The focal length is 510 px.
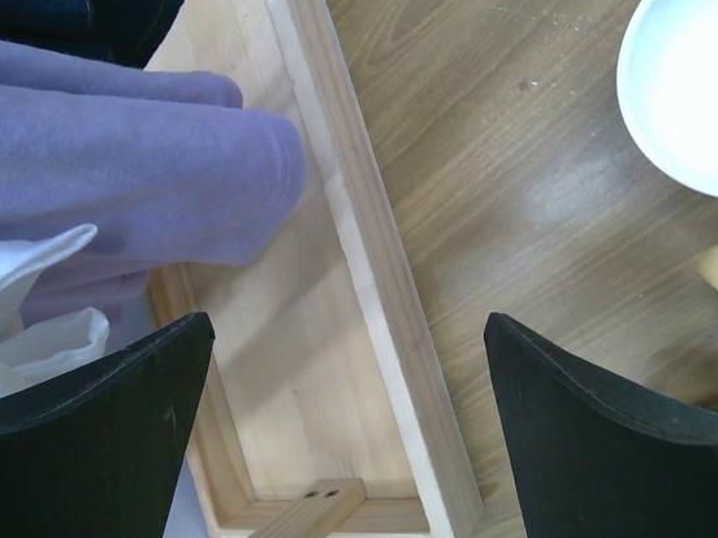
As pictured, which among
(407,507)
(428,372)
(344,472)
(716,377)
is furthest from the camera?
(344,472)

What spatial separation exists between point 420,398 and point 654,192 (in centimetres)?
18.4

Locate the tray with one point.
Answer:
(366, 267)

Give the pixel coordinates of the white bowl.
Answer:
(717, 70)

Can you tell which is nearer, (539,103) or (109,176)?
(109,176)

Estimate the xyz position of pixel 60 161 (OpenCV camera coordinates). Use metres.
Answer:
(-0.101, -0.036, 0.172)

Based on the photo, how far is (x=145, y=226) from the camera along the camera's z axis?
21.2cm

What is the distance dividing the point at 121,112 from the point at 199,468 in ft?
1.132

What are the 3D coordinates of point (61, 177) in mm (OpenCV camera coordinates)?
(-102, -32, 175)

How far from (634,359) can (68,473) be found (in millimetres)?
299

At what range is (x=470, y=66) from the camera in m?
0.321

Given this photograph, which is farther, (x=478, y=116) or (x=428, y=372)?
(x=428, y=372)

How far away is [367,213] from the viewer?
1.102 ft

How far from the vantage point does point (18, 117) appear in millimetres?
163

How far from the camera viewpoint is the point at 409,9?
337 millimetres

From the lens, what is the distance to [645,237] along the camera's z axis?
0.282 metres

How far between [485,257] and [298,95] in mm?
163

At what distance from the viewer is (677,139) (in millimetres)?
247

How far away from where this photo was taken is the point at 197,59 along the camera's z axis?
44.1 cm
